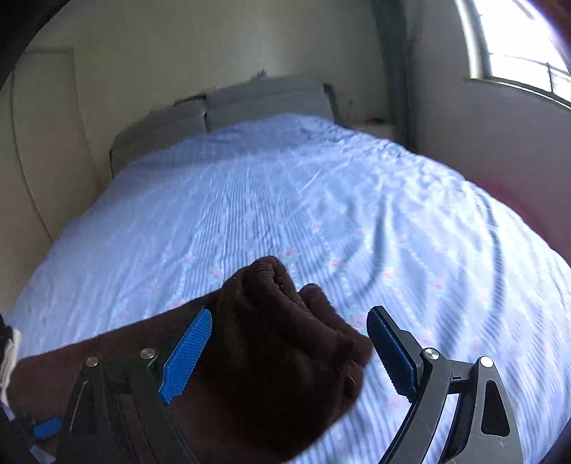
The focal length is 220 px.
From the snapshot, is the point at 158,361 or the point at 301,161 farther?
the point at 301,161

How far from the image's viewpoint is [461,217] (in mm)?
303

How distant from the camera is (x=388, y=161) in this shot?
55.5 centimetres

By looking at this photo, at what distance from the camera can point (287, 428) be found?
0.113 metres

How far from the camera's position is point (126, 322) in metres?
0.235

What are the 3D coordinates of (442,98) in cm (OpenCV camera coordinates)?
(107.0, -101.4, 97.5)

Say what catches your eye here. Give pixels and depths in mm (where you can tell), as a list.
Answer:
- cream wall (214, 43)
- pale blue striped sheet (321, 214): 371 mm

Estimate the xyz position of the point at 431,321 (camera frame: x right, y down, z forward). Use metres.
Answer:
(0.148, 0.078, 0.181)

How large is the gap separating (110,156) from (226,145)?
4.268 feet

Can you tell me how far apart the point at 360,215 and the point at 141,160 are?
1451 mm

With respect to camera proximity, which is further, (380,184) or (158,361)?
(380,184)

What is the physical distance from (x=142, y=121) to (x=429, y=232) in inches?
76.76

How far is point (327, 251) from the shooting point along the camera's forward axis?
295mm

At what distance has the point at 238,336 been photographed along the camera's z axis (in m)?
0.131

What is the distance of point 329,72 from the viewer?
144.1cm

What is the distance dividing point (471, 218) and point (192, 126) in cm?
164.3

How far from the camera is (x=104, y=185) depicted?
161.7 centimetres

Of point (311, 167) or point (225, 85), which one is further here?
point (225, 85)
